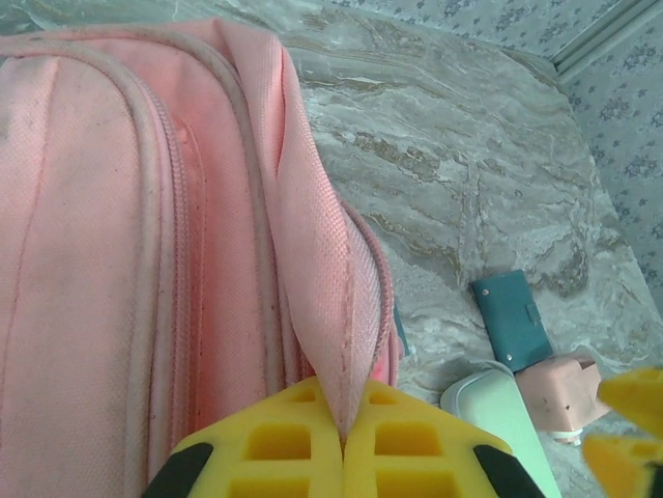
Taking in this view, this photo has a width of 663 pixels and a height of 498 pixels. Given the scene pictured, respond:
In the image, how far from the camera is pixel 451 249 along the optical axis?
472 millimetres

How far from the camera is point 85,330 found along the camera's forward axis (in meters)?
0.102

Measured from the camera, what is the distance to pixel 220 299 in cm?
10.7

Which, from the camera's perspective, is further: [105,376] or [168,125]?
[168,125]

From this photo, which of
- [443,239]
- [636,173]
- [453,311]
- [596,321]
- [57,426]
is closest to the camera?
[57,426]

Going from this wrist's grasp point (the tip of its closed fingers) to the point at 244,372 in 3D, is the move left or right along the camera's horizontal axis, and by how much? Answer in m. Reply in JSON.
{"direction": "left", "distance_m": 0.024}

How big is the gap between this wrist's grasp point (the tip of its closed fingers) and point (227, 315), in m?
0.036

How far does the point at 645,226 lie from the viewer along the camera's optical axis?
0.695 meters

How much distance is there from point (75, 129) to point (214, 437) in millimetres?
105

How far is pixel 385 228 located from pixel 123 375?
358 mm

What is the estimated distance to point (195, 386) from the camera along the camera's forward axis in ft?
0.348

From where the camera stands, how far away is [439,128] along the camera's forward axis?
0.536 metres

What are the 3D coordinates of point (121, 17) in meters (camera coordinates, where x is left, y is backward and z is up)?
(0.204, -0.381, 0.220)

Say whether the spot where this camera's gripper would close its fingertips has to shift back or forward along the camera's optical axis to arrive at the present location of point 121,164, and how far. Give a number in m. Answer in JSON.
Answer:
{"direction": "forward", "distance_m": 0.023}

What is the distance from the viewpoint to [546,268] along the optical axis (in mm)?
538

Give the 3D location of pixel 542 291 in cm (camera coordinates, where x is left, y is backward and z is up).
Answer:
(-26.5, -52.0, -5.3)

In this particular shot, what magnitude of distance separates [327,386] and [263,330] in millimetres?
31

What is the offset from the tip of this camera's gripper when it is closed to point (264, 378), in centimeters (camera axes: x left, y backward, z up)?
(1.9, -0.6, 0.4)

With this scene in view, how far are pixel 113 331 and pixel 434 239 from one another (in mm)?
401

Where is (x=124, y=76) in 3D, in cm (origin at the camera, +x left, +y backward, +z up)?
(6.5, -12.4, 5.3)

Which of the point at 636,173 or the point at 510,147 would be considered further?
the point at 636,173

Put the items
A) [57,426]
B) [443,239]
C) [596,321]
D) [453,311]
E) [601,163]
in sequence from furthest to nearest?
[601,163] → [596,321] → [443,239] → [453,311] → [57,426]

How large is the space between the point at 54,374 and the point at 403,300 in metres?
0.348

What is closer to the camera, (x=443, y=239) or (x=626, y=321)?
(x=443, y=239)

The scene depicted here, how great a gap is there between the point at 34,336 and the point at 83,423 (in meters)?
0.026

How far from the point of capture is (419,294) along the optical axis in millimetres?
429

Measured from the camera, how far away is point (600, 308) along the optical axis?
1.847 ft
